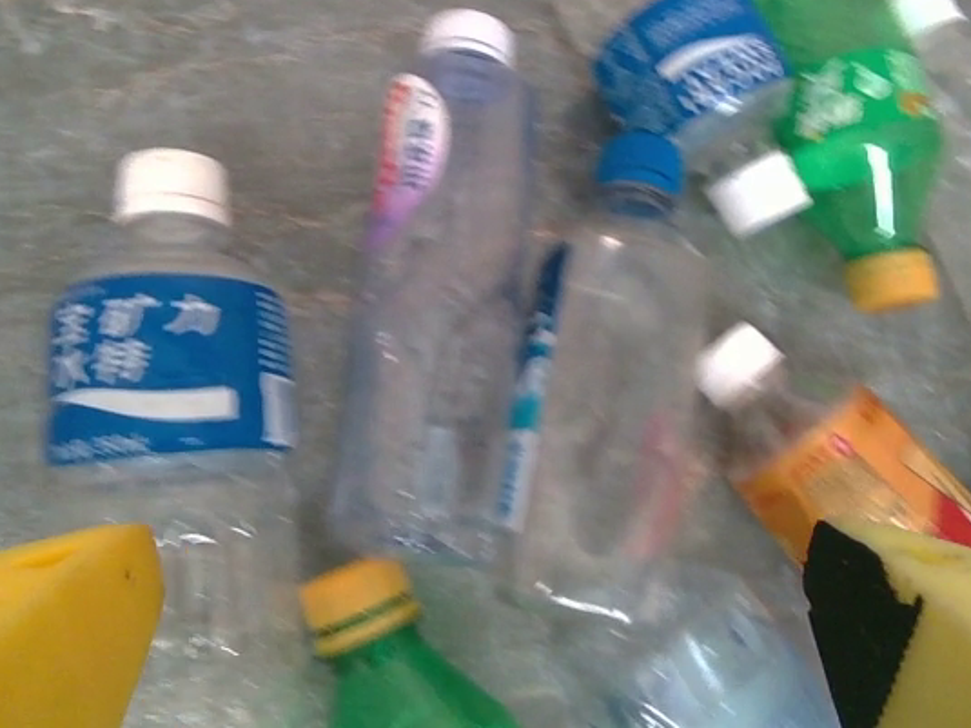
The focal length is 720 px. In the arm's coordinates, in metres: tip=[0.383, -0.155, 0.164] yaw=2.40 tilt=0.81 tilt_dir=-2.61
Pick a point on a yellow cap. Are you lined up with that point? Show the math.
Yellow cap: pixel (358, 600)
Spot straight below the gripper: (366, 540)
Error right in the picture ≈ -0.001 m
Error up in the picture ≈ -0.016 m
Picture right, in the arm's axes = (cos(yaw), sin(yaw)) = (cos(2.40), sin(2.40)) = (-0.737, 0.675)
Picture up, in the arm's axes = (-sin(yaw), cos(yaw)) = (-0.675, -0.737)
Move = error right · picture right + error up · picture up = -0.001 · (-0.737, 0.675) + (-0.016) · (-0.675, -0.737) = (0.012, 0.011) m
Target = tip + move = (0.383, -0.155) + (0.012, 0.011) = (0.395, -0.144) m
Distance to move = √(0.012² + 0.011²) = 0.016 m
Lined up (within 0.02 m)? 0.016 < 0.02, so yes
